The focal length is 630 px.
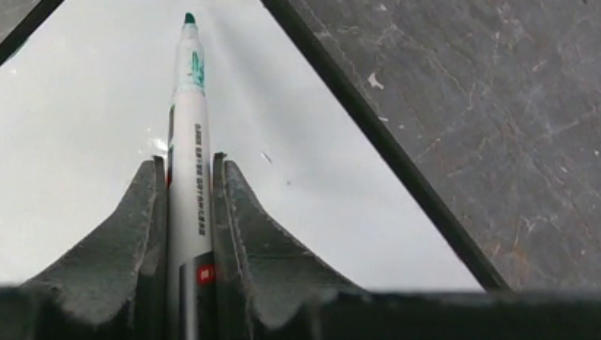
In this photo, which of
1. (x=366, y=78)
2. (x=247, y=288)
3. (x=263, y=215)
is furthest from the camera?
(x=366, y=78)

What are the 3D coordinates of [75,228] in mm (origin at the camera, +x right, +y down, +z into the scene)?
(-88, 23, 239)

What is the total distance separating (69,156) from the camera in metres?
0.23

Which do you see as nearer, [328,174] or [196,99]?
[196,99]

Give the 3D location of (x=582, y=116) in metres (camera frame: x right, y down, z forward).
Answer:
(0.176, -0.036, 0.430)

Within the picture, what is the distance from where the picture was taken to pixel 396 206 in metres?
0.20

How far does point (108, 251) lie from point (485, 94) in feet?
1.15

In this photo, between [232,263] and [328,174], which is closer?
[232,263]

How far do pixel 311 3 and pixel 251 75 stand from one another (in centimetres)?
18.6

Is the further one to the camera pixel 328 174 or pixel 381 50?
pixel 381 50

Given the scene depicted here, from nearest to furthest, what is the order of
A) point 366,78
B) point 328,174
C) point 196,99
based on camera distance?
point 196,99
point 328,174
point 366,78

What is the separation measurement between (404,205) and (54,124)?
0.13 meters

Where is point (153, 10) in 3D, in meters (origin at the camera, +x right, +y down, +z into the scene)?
(-0.048, -0.052, 0.198)

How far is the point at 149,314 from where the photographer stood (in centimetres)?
8.9

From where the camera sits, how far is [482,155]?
0.40 meters

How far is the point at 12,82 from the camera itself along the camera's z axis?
0.725 ft

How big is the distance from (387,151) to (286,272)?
11.9cm

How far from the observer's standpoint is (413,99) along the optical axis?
389mm

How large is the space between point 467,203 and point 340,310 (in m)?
0.37

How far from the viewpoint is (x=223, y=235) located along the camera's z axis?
101 mm

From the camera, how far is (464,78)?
1.320 ft

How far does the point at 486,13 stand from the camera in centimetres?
41.1
